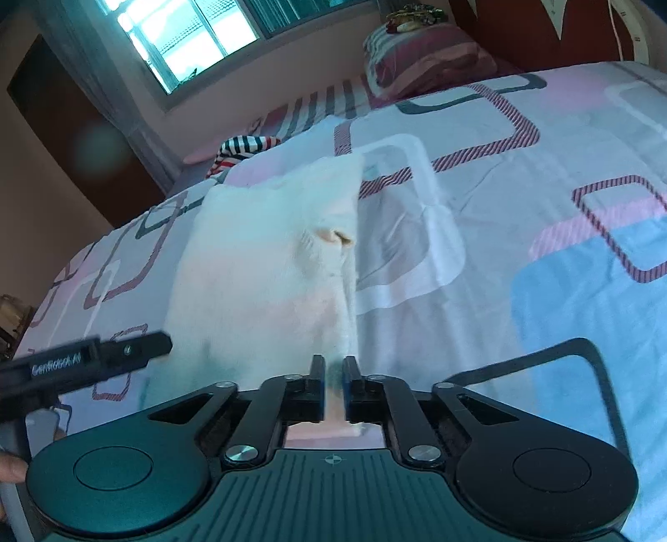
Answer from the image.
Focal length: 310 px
- Estimate depth: the surface at column 466, row 276.
- 0.203 meters from the camera.
- Which one's further back, the surface at column 108, row 332 or the surface at column 542, row 353?
- The farther one is the surface at column 108, row 332.
- The surface at column 527, row 246 is it farther from camera than the surface at column 486, row 390? (Y/N)
- Y
- Need depth of the surface at column 314, row 493 from the camera.
- 0.046 meters.
- Estimate how far the surface at column 486, row 390 lies from the surface at column 108, row 332 in the physical scene.
- It comes to 0.475 meters.
- Estimate the distance from the camera to the surface at column 266, row 404.
- It's roughly 0.078 meters from the lens.
